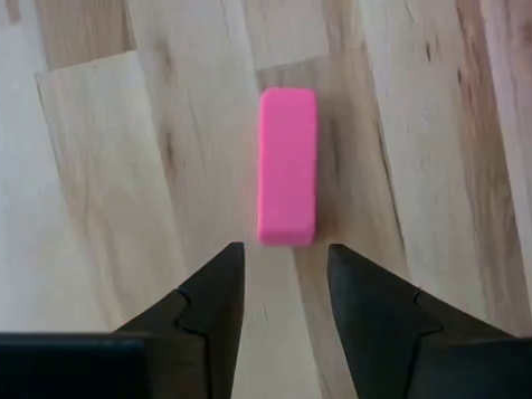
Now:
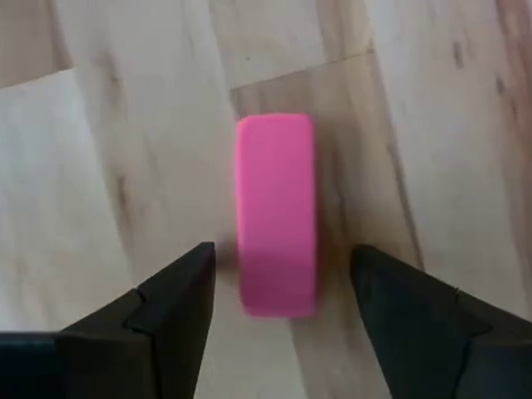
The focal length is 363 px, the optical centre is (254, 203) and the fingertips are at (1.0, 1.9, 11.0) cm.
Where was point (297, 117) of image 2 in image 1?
[306, 93]
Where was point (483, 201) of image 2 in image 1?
[444, 164]
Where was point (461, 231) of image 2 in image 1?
[427, 187]
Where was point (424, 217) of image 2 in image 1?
[399, 174]
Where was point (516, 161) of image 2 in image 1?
[470, 135]
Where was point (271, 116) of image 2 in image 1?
[286, 90]
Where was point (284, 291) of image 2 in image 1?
[290, 219]
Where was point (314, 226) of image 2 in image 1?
[315, 175]
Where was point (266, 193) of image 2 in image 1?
[281, 150]
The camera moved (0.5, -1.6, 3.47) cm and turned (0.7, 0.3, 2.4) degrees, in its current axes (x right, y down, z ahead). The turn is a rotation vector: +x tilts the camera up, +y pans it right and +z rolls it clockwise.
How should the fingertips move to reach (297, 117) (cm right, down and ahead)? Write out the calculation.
Same point in image 1: (306, 93)
Lens distortion: small
Without the rotation = (306, 93) rotated by (-0.7, -0.3, -2.4) degrees = (299, 96)
Disparity in y = 96 − 117 = -21 px
Pixels from centre = 96 − 203 = -107 px
Depth = (focal length × move down − pixels from centre × move ahead) ÷ disparity = (363 × (-1.6) − (-107) × 3.47) ÷ (-21) = (-580.8 − (-371.29)) ÷ (-21) = -209.51 ÷ (-21) = 10.0 cm
Right of the camera = (x − centre x) × depth ÷ focal length = (297 − 254) × 10.0 ÷ 363 = 1.2 cm
Down from the camera = (y − centre y) × depth ÷ focal length = (117 − 203) × 10.0 ÷ 363 = -2.4 cm
From the fingertips = (right, down, depth) − fingertips = (1.2, -2.4, 10.0) − (1.0, 1.9, 11.0) = (0.2, -4.3, -1.0) cm
Between the fingers? no
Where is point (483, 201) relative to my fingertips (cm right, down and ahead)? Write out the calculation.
Same point in image 1: (444, 164)
Lens distortion: small
Without the rotation = (444, 164) rotated by (-0.7, -0.3, -2.4) degrees = (440, 161)
Disparity in x = 440 − 483 = -43 px
Pixels from centre = 440 − 254 = 186 px
Depth = (focal length × move right − pixels from centre × move ahead) ÷ disparity = (363 × 0.5 − 186 × 3.47) ÷ (-43) = (181.5 − 645.42) ÷ (-43) = -463.92 ÷ (-43) = 10.8 cm
Right of the camera = (x − centre x) × depth ÷ focal length = (483 − 254) × 10.8 ÷ 363 = 6.8 cm
Down from the camera = (y − centre y) × depth ÷ focal length = (201 − 203) × 10.8 ÷ 363 = -0.1 cm
From the fingertips = (right, down, depth) − fingertips = (6.8, -0.1, 10.8) − (1.0, 1.9, 11.0) = (5.8, -2.0, -0.2) cm
Between the fingers? no
